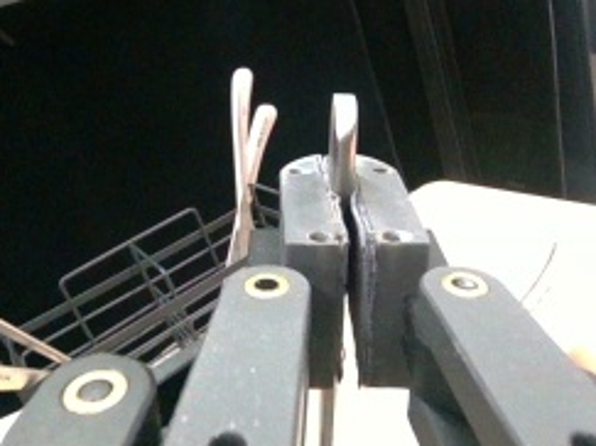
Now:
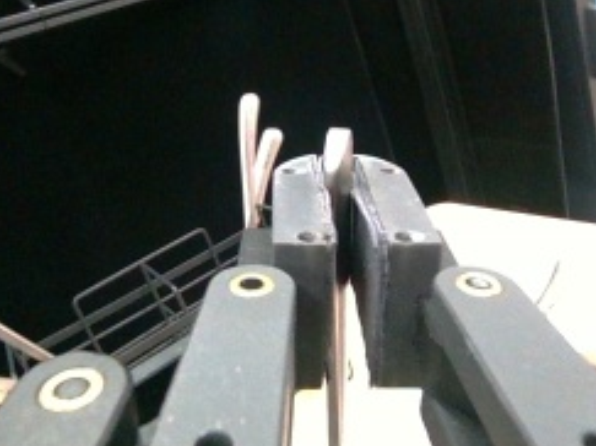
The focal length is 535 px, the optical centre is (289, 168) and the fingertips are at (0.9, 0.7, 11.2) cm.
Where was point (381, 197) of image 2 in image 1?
[372, 197]
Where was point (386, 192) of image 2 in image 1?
[377, 192]
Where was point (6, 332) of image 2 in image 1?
out of view
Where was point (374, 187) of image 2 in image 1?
[365, 187]
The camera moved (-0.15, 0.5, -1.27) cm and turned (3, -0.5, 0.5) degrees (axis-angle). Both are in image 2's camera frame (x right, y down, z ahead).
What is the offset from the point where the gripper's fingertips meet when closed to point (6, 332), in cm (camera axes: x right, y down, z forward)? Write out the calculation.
Same point in image 1: out of view, so can't triangulate
Depth by eye ≈ 30.2 cm
Right of the camera ≈ -16.2 cm
Down from the camera ≈ 9.4 cm
Offset = (right, down, depth) - fingertips = (-16.2, 9.4, 30.2) - (0.9, 0.7, 11.2) = (-17.1, 8.7, 19.0) cm
Is that point where the fingertips would close? no
